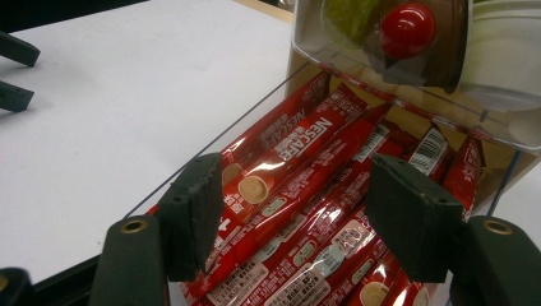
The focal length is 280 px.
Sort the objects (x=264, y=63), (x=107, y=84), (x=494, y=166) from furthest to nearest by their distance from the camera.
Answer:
(x=264, y=63) → (x=107, y=84) → (x=494, y=166)

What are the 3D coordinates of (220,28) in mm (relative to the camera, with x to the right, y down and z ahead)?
(-72, -178, 397)

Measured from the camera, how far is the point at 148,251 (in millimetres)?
56

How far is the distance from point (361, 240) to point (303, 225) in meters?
0.027

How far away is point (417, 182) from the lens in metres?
0.075

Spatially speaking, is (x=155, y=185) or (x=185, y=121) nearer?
(x=155, y=185)

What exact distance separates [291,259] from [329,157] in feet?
0.175

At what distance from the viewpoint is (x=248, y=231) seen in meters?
0.119

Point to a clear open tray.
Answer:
(211, 149)

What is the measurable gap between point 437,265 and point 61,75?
1.220 ft

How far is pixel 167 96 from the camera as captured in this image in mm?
283

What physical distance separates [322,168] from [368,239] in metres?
0.038

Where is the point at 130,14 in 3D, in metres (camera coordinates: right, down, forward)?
(-0.210, -0.209, 0.415)

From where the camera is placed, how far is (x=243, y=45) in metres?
0.367

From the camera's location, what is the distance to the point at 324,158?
0.142 m

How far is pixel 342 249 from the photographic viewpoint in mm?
119

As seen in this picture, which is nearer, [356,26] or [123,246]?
[123,246]

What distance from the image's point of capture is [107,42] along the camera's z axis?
1.164ft
